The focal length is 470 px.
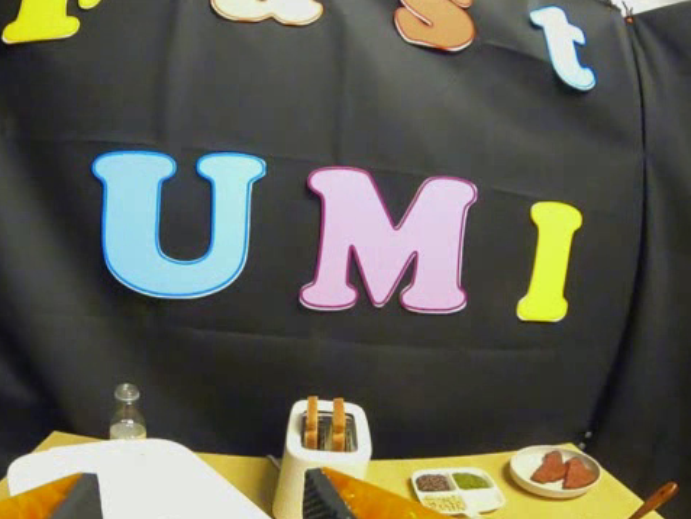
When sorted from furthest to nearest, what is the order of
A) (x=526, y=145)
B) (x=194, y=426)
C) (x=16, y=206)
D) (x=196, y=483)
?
(x=526, y=145) → (x=194, y=426) → (x=16, y=206) → (x=196, y=483)

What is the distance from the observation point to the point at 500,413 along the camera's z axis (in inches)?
38.78

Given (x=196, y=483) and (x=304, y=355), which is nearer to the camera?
(x=196, y=483)

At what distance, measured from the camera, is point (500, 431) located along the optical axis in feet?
3.247

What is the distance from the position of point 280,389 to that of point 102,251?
0.461 m

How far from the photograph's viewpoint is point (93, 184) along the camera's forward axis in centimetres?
75.9

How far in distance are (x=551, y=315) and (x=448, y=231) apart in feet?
1.128

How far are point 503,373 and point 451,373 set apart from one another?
0.137 meters

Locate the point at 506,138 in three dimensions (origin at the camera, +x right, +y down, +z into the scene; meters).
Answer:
(0.365, -0.286, 0.938)

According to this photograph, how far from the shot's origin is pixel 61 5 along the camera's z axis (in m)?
0.696

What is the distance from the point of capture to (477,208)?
0.932 meters

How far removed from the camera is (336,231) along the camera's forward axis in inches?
34.54

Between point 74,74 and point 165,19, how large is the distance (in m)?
0.226

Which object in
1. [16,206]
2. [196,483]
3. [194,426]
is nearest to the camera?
[196,483]

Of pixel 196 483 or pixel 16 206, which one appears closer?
pixel 196 483

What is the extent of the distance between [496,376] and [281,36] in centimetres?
91.6

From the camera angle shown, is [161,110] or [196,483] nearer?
[196,483]

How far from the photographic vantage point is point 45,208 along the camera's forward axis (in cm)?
74.0

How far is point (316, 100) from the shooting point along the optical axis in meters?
0.851

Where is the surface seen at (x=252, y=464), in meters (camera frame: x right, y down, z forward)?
(-0.151, 0.442, 0.790)

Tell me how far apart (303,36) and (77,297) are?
740mm

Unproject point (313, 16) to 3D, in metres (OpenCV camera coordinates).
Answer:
(-0.026, -0.559, 0.833)

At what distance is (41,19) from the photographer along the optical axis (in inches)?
26.91
